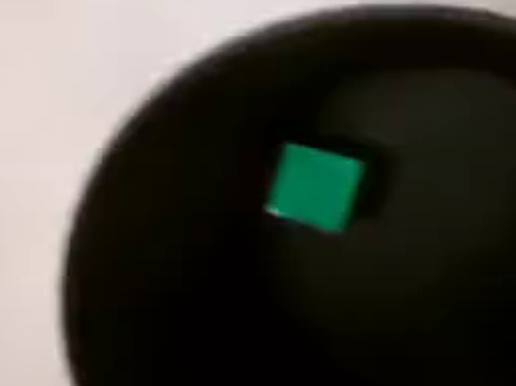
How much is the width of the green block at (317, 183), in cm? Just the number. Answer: 2.1
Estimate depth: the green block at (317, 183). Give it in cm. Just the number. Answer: 26.7
